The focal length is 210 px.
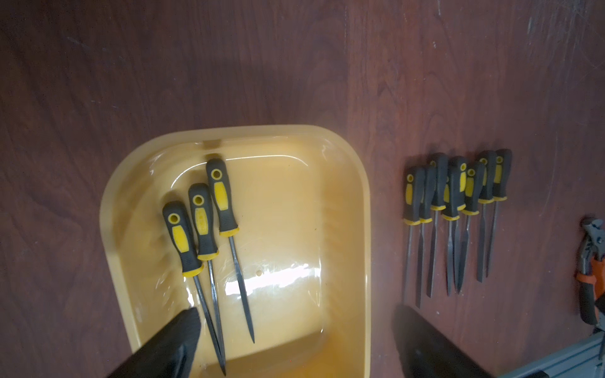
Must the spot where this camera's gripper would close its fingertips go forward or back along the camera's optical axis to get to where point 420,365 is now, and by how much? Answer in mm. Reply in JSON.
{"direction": "back", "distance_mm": 19}

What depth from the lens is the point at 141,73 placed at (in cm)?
15.8

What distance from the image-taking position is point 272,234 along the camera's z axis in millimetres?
208

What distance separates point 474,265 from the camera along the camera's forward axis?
299mm

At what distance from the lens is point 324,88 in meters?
0.198

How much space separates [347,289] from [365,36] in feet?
0.722

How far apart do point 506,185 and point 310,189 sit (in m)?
0.284

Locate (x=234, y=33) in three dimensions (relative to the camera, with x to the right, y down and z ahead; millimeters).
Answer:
(-52, -121, 170)

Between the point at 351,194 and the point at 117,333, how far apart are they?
23.2cm

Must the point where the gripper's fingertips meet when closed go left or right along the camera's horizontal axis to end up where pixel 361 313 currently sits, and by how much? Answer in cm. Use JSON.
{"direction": "right", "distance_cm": 5.2}

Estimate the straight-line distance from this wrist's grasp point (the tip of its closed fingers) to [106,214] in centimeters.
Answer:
11.2

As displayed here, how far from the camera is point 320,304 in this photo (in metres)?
0.235

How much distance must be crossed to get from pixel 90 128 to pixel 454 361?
0.781 ft

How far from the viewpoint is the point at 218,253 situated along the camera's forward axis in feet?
0.609

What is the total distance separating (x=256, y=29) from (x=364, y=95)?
112mm

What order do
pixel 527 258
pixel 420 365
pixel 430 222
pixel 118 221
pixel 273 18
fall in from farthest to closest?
pixel 527 258, pixel 430 222, pixel 273 18, pixel 118 221, pixel 420 365

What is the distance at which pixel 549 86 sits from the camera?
0.910 feet

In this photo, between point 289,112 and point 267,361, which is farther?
point 267,361

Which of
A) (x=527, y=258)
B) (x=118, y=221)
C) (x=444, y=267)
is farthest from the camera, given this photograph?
(x=527, y=258)

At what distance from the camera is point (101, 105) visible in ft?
0.510

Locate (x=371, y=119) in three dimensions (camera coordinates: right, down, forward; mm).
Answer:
(75, -70, 216)

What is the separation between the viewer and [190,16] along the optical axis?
16.1 centimetres

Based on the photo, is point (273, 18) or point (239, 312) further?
point (239, 312)

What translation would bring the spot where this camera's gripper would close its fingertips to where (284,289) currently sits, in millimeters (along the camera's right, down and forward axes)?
(-15, 43, 125)

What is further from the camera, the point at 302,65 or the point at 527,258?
the point at 527,258

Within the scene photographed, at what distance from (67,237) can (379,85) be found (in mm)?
298

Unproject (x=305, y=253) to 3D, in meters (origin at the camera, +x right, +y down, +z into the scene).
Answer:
(0.007, 0.059, 0.221)
